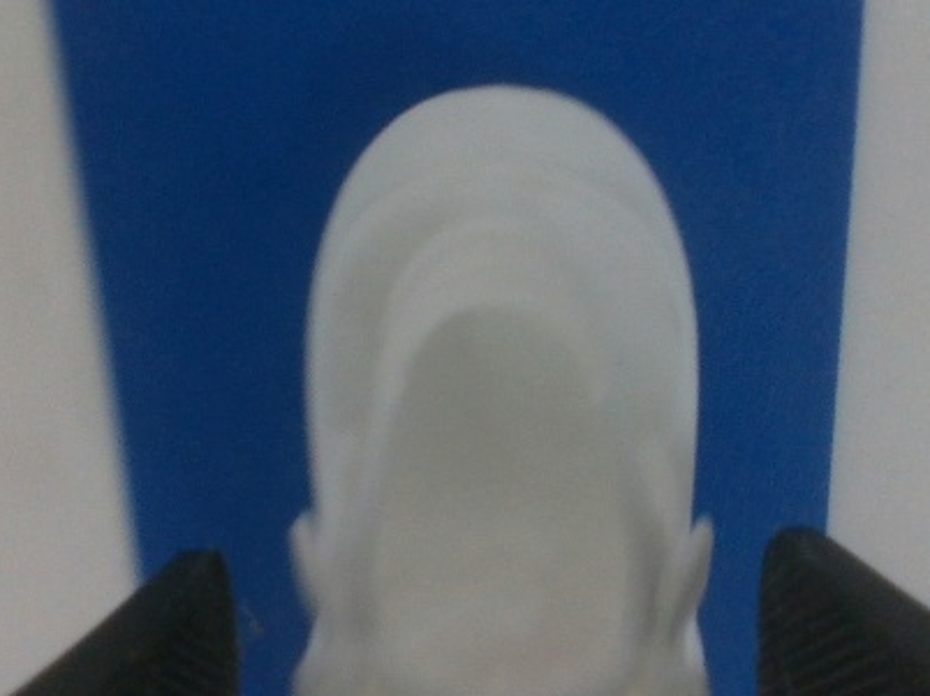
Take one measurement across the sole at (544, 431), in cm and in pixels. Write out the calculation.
Physical size ≈ 6.2 cm
Edges: (308, 431), (695, 431)
Apparent size = 695 - 308 = 387 px
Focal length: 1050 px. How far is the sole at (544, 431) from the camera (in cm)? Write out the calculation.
Distance from the camera = focal length × physical size / apparent size = 1050 × 6.2 / 387 = 16.8 cm
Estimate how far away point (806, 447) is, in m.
0.166
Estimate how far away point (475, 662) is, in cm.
17.4
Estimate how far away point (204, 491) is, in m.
0.179
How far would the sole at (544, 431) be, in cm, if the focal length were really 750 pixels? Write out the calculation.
Distance from the camera = focal length × physical size / apparent size = 750 × 6.2 / 387 = 12.0 cm
